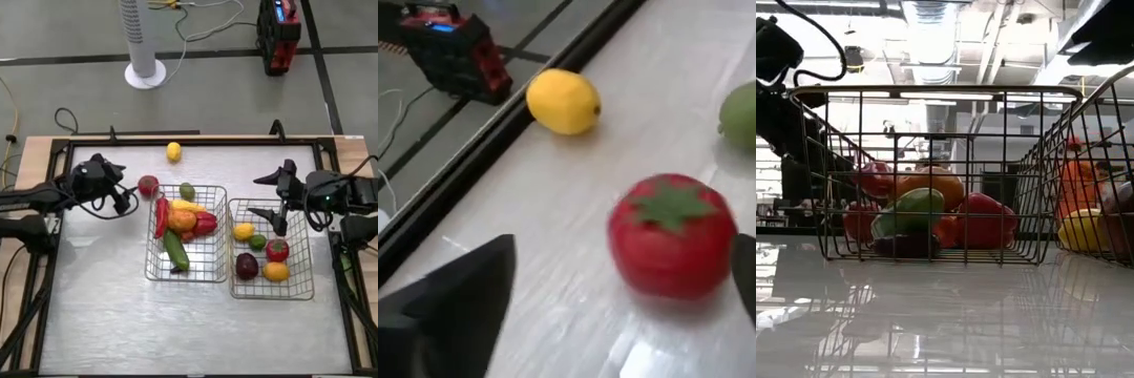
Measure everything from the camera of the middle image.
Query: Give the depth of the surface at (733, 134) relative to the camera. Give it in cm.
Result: Looks like 23.4 cm.
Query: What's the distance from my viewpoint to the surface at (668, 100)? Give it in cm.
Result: About 29.9 cm from the camera.
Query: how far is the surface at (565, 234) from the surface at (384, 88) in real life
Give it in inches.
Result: 92.4 in or so.
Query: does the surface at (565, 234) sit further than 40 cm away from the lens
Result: No
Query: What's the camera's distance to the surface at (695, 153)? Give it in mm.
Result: That's 257 mm.
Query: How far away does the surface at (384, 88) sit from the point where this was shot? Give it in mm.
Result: I'd estimate 2191 mm.
